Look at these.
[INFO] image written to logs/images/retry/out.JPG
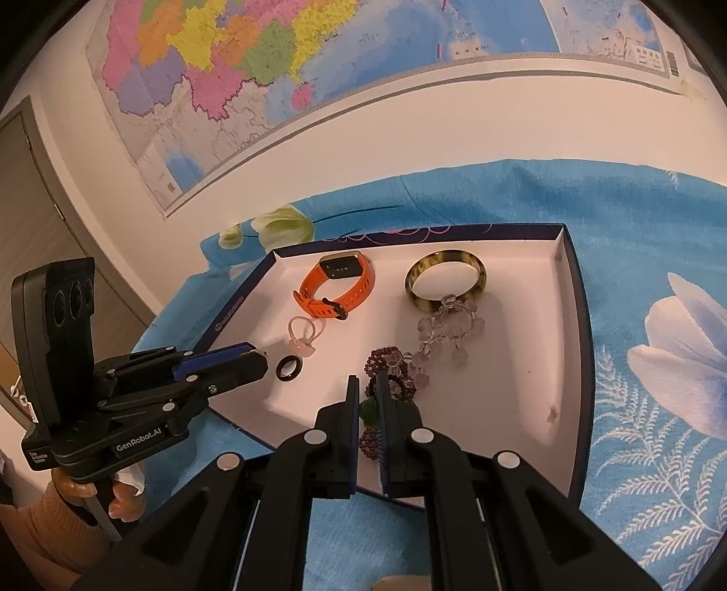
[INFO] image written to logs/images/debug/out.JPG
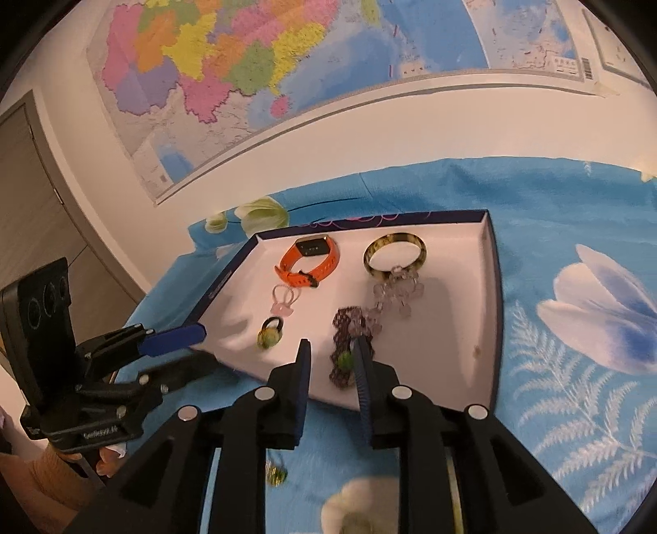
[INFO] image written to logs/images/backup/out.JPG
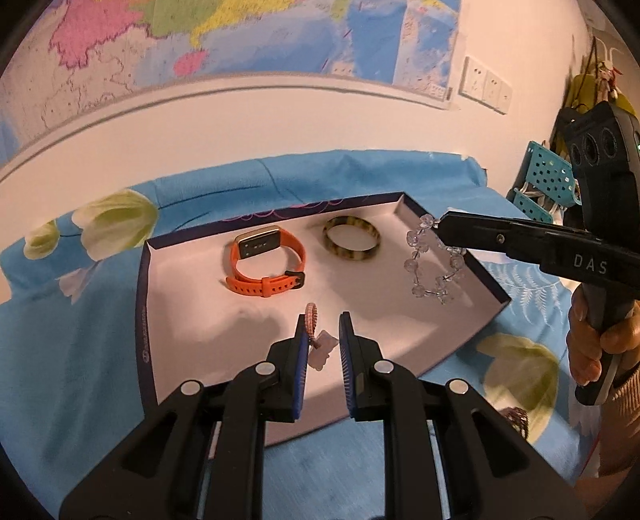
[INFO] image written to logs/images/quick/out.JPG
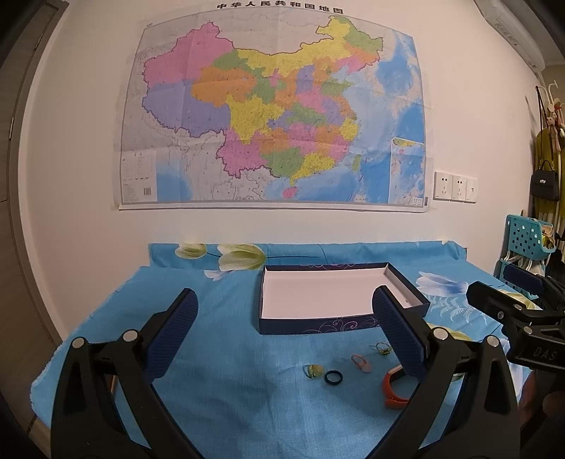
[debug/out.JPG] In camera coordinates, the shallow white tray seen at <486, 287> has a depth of 17.2 centimeters.
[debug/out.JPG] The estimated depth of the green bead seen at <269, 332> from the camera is 21.9 centimeters.
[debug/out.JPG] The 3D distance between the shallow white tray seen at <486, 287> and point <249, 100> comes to 38.6 centimeters.
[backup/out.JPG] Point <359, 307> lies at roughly 19.9 centimeters from the camera.
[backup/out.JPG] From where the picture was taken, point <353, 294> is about 20.8 centimeters away.
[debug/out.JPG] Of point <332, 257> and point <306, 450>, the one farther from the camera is point <332, 257>.
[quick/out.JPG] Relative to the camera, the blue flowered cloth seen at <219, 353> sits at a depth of 25.0 centimeters.
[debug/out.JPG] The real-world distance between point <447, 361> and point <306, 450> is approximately 11.1 centimeters.
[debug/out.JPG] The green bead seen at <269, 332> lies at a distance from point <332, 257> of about 9.7 centimeters.
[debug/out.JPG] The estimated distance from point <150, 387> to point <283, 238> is 25.4 centimeters.
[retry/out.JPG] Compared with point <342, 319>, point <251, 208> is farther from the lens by 19.2 centimeters.
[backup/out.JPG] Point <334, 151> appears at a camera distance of 33.0 centimeters.
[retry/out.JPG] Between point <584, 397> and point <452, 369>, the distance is 7.8 centimeters.
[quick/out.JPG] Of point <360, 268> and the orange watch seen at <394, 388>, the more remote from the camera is point <360, 268>.
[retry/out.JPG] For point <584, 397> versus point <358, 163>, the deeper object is point <358, 163>.
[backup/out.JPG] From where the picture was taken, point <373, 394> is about 6.8 centimeters away.
